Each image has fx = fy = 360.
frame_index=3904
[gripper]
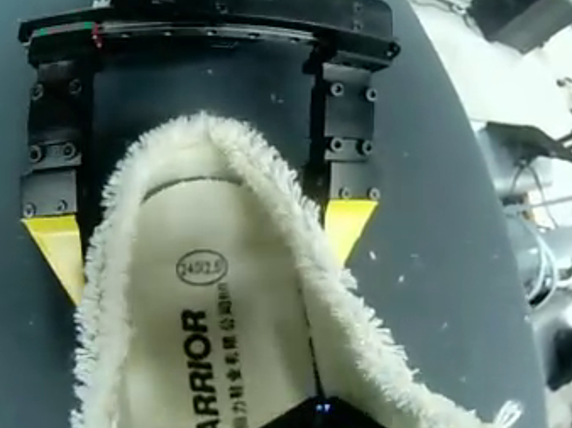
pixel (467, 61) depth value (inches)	60.5
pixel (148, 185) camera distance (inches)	4.2
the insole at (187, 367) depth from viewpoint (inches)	4.1
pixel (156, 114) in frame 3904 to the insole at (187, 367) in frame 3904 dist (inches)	4.4
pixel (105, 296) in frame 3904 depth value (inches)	3.1
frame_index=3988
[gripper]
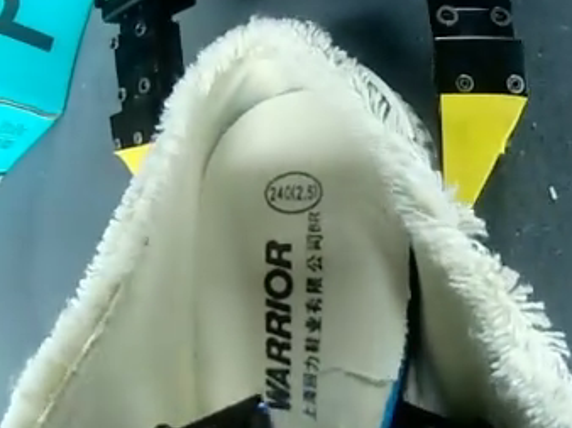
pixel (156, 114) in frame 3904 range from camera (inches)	6.1
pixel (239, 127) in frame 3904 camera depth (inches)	4.3
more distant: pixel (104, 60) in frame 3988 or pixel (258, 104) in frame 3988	pixel (104, 60) in frame 3988
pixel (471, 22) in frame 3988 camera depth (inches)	3.0
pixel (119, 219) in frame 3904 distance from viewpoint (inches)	3.5
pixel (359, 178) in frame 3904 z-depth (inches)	4.8
